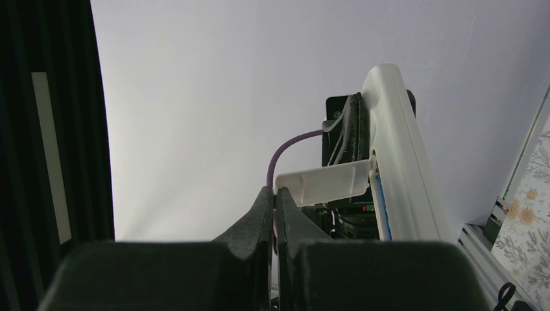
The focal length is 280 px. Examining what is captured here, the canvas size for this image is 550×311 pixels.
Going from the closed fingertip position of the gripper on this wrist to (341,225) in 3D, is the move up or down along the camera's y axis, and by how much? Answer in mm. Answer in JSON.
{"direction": "down", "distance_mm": 46}

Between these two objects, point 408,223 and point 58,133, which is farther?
point 58,133

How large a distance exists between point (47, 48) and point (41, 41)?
0.151 ft

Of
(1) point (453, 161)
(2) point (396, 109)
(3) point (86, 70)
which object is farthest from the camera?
(3) point (86, 70)

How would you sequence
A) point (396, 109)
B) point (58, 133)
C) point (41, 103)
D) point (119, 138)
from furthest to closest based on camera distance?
point (58, 133) > point (41, 103) > point (119, 138) > point (396, 109)

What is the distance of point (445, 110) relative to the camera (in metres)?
0.572

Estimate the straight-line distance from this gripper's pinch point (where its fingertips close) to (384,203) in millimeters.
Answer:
59

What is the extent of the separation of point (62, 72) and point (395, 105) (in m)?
2.229

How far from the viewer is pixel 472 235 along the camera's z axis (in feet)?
1.997

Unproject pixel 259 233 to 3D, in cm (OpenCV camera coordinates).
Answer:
(-0.5, 2.3, 8.6)

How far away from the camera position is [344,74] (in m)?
0.583

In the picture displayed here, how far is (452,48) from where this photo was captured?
534mm

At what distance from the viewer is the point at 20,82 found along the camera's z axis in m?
1.524

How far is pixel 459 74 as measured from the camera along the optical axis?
54.6cm

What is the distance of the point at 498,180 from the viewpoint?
0.590m

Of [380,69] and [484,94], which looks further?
[484,94]

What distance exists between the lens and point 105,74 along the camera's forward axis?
675mm

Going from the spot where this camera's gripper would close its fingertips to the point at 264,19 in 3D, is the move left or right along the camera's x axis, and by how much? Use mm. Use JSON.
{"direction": "left", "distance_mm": 27}

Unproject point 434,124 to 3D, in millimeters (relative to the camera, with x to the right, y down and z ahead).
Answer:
(328, -71, 584)

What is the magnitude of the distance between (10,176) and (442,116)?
2.063 m

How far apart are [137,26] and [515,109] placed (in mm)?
810

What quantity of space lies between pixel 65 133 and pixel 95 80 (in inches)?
17.44

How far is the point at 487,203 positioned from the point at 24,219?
87.70 inches

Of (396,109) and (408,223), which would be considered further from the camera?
(396,109)

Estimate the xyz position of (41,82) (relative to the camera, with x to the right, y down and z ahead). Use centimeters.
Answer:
(-139.5, -45.0, 164.1)

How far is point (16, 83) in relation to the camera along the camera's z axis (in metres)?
1.514

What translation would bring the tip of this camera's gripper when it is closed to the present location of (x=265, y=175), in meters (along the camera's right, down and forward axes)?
(-0.029, 0.024, 0.542)
